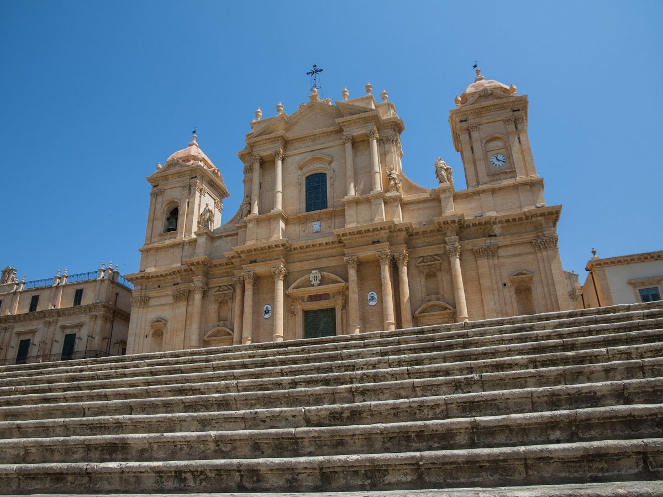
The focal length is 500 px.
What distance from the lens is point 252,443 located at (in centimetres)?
757

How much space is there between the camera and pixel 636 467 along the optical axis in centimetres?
574

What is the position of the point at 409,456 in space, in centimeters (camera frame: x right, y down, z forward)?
(101, 269, 643)

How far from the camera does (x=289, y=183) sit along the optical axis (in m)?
26.7

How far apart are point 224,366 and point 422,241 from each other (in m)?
13.8

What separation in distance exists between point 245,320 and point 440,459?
18.2 m

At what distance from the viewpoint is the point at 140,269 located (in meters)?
28.1

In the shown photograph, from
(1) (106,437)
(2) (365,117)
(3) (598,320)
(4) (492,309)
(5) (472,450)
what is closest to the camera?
(5) (472,450)

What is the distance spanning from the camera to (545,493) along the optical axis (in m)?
5.27

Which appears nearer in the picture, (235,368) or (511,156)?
(235,368)

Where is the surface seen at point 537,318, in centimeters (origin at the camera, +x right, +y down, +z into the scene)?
(482, 165, 1164)

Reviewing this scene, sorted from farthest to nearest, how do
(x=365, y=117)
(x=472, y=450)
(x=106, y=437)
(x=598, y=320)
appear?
(x=365, y=117), (x=598, y=320), (x=106, y=437), (x=472, y=450)

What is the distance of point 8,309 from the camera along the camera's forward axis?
36406mm

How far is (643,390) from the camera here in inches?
270

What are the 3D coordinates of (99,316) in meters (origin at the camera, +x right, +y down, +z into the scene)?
(-15.61, 4.58, 33.38)

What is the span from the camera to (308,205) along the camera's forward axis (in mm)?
26109

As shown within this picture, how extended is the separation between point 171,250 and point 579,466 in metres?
25.2

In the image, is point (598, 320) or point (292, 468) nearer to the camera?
point (292, 468)

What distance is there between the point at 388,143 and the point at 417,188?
302 cm

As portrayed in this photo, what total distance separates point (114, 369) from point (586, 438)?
11334 millimetres

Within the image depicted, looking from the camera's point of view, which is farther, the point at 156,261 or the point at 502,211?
the point at 156,261

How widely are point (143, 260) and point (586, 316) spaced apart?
2382 centimetres

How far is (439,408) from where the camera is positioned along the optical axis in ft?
24.5
